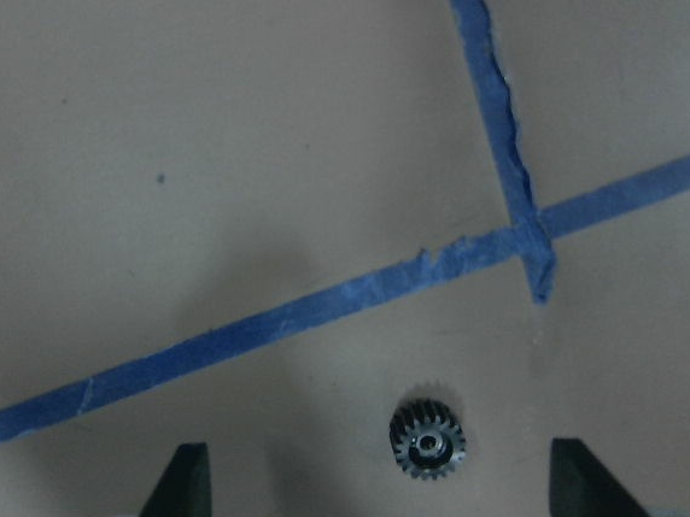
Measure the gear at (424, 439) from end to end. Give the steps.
Physical size ≈ 2.2 cm
Endpoints: (394, 450), (461, 427)
Apparent size = √((461 − 394)² + (450 − 427)²) = 71 px
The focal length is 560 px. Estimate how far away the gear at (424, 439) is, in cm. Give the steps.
Distance from the camera = focal length × physical size / apparent size = 560 × 2.2 / 71 = 17.4 cm
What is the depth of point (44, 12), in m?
0.14
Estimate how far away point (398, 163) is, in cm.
15.7
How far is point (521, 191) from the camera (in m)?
0.16
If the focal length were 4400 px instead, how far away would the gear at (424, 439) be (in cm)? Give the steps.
Distance from the camera = focal length × physical size / apparent size = 4400 × 2.2 / 71 = 136.3 cm
